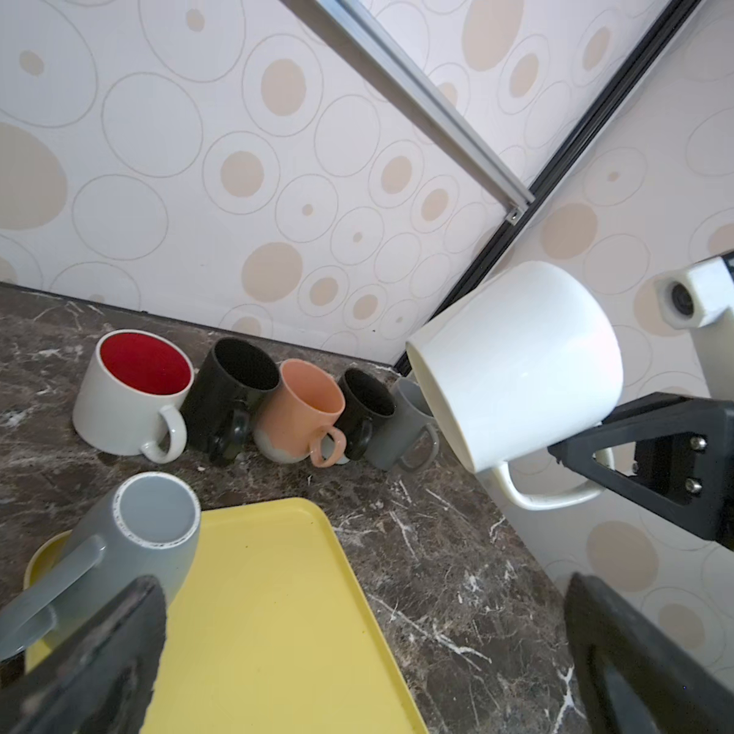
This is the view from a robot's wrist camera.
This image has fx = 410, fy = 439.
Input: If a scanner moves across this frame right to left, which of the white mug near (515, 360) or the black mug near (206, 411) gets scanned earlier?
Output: the white mug
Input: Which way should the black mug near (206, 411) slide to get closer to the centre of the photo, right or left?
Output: right
